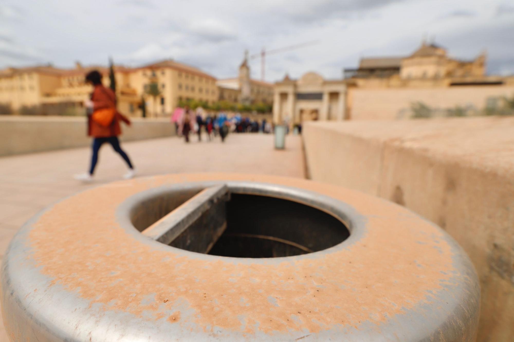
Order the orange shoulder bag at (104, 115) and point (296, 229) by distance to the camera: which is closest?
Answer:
point (296, 229)
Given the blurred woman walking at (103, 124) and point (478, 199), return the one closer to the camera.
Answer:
point (478, 199)
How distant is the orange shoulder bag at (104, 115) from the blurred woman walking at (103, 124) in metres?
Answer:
0.14 m
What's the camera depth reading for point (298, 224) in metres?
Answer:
2.13 m
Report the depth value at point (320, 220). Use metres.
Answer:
2.01 m
